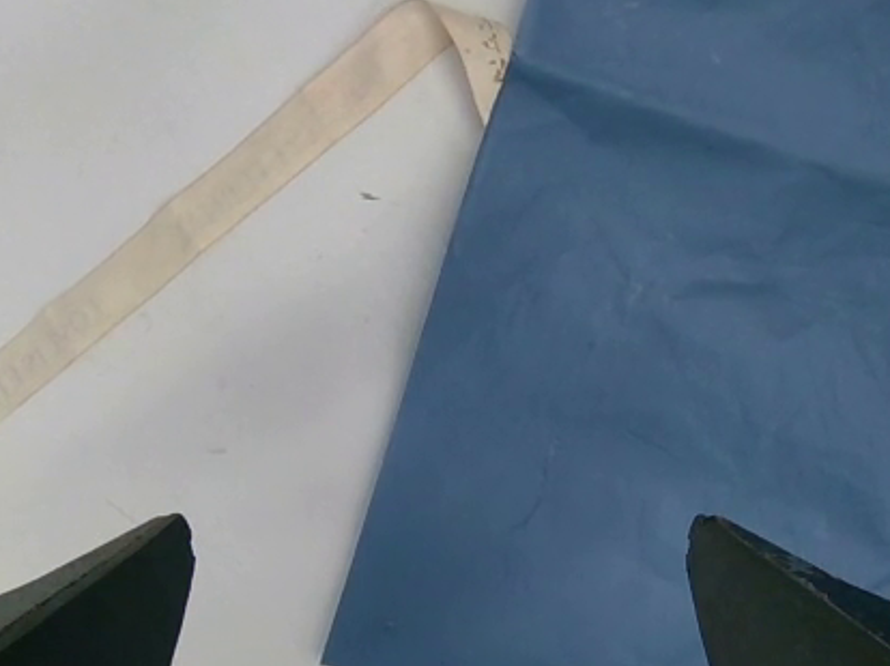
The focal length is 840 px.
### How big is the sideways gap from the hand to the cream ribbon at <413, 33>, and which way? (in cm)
left 1.6 cm

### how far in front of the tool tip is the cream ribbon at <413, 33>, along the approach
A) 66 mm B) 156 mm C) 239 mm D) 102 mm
C)

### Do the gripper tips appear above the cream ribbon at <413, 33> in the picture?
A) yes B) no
B)

